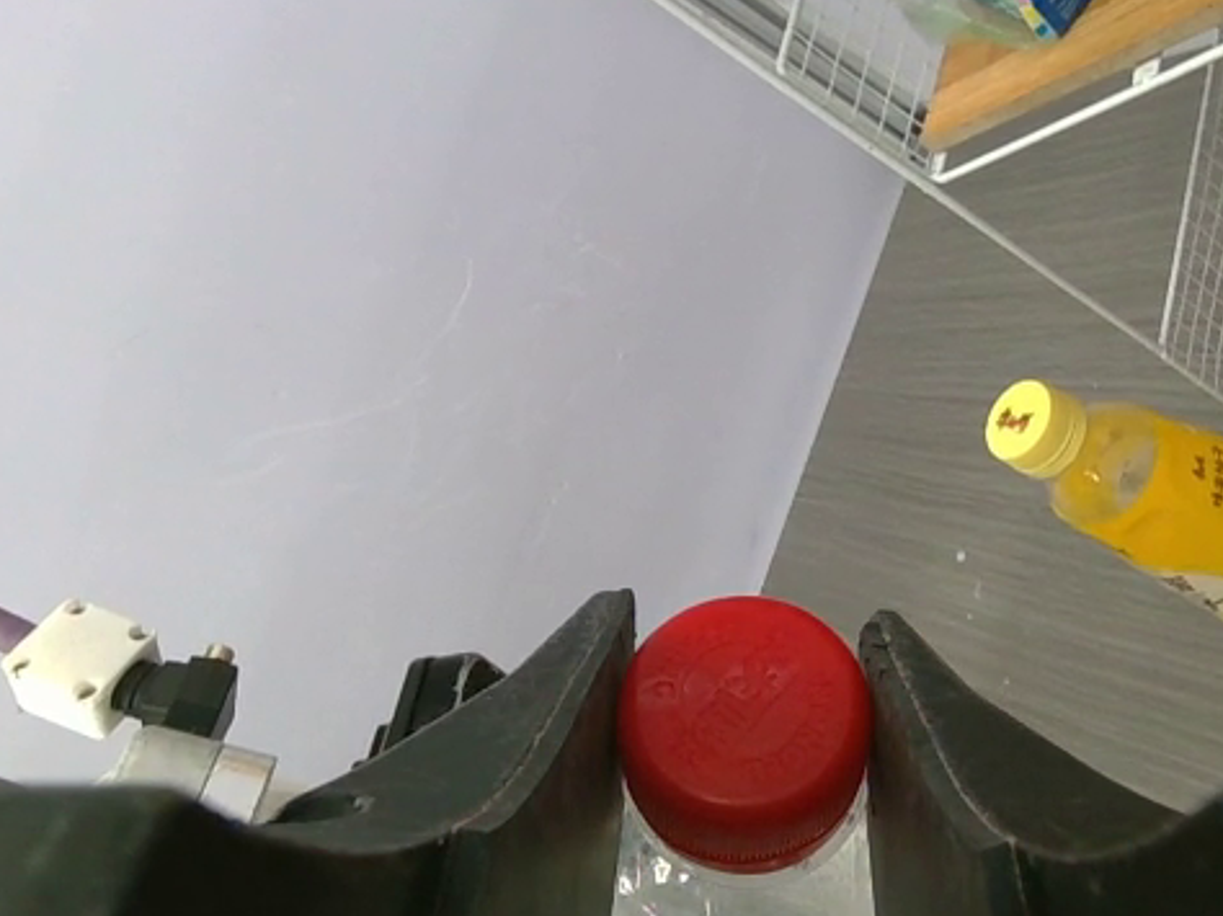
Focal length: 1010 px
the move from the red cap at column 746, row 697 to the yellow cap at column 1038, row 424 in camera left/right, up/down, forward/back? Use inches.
4 in right / 2 in up / 8 in forward
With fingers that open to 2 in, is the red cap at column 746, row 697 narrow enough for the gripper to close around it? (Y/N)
Y
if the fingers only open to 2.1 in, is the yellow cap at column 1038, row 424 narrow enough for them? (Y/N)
Y
